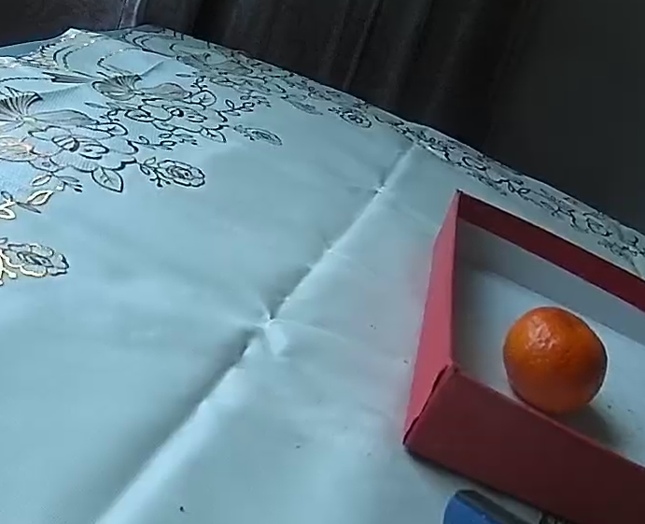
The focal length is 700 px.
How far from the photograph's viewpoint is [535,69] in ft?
4.17

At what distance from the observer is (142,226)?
28.8 centimetres

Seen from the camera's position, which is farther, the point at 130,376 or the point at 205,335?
the point at 205,335

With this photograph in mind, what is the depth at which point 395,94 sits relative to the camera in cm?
102.7

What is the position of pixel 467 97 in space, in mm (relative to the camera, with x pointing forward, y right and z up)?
(1302, 283, 317)

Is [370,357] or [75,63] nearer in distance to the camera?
[370,357]

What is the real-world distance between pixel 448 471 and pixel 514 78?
120.7 centimetres

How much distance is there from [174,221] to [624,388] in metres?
0.23

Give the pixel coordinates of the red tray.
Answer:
[432, 342]

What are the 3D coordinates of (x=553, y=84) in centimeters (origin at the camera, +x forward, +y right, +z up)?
(125.6, 44.8, 34.1)

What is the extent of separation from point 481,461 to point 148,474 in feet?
0.35

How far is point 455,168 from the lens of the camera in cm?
54.1

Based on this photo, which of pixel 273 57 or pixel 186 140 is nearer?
pixel 186 140

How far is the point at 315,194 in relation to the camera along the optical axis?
1.288 feet

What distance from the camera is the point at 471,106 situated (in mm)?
1318

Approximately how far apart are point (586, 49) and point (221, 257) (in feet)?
3.73

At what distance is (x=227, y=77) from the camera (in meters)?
0.53

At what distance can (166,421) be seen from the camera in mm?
195
